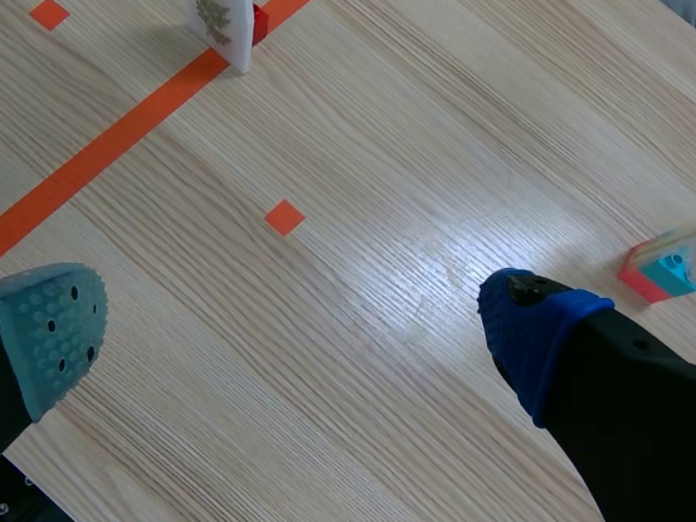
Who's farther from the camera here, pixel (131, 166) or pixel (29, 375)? pixel (131, 166)
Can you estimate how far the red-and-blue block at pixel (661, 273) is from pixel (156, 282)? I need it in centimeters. I get 33.6cm.
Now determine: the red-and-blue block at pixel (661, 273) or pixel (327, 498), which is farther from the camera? The red-and-blue block at pixel (661, 273), I'd say.
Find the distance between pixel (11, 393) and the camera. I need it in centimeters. Pixel (11, 393) sits about 8.5cm away.
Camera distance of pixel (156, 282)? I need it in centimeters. 30.4cm or so.
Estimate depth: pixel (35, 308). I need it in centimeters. Depth: 8.9cm.
